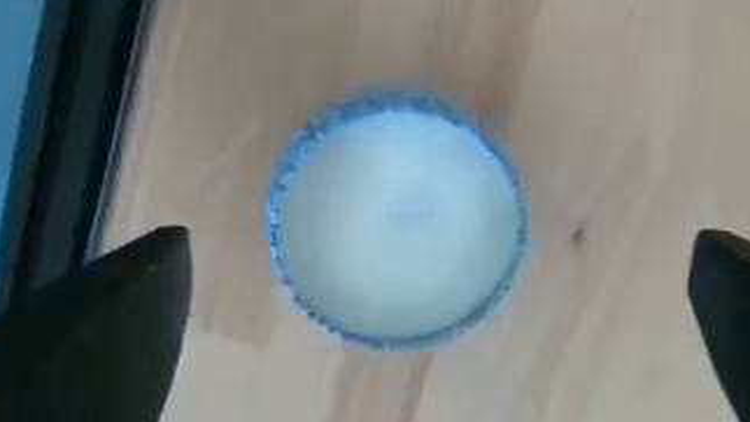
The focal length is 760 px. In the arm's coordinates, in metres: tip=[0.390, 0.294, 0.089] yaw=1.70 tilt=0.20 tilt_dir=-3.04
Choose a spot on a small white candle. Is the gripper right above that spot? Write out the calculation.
Small white candle: at (397, 222)
Where the gripper would land: (423, 172)
Error right in the image ≈ -0.006 m
Error up in the image ≈ -0.012 m
Image right, in the arm's axes = (cos(yaw), sin(yaw)) = (cos(1.70), sin(1.70)) = (-0.129, 0.992)
Image up, in the arm's axes = (-sin(yaw), cos(yaw)) = (-0.992, -0.129)
Move = error right × image right + error up × image up = -0.006 × (-0.129, 0.992) + (-0.012) × (-0.992, -0.129) = (0.013, -0.004) m
Goal = tip + move = (0.390, 0.294) + (0.013, -0.004) = (0.403, 0.290) m
Length of the move = √(0.013² + (-0.004)²) = 0.014 m
Lined up (within 0.02 m)? 0.014 < 0.02, so yes
